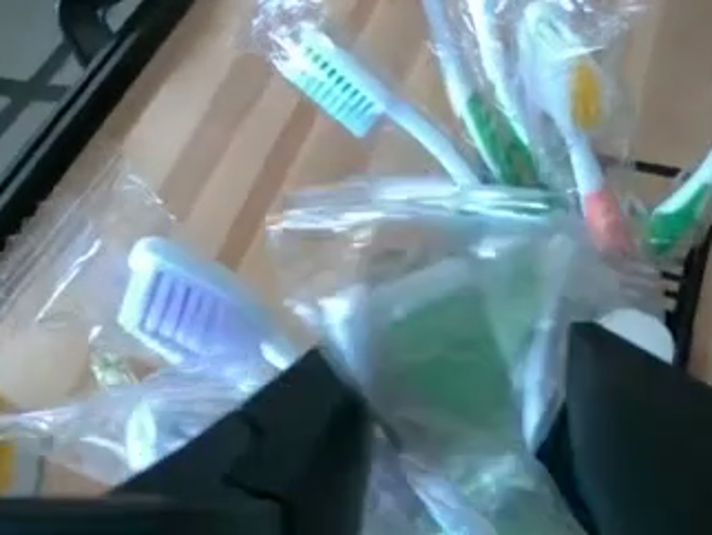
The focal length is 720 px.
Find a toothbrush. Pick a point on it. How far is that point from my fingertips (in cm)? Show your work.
Where the fingertips would meet: at (477, 366), depth ≈ 11.0 cm
Toothbrush: at (193, 315), depth ≈ 12.1 cm
Ahead = object depth - fingertip depth = 12.1 - 11.0 = 1.1 cm
Right of the fingertips ≈ -4.7 cm
Down from the fingertips ≈ -0.7 cm
Total distance = sqrt(ahead^2 + right^2 + down^2) = sqrt(1.1^2 + (-4.7)^2 + (-0.7)^2) = 4.9 cm
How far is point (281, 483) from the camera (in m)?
0.061
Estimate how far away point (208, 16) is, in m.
0.505
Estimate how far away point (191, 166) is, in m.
0.412
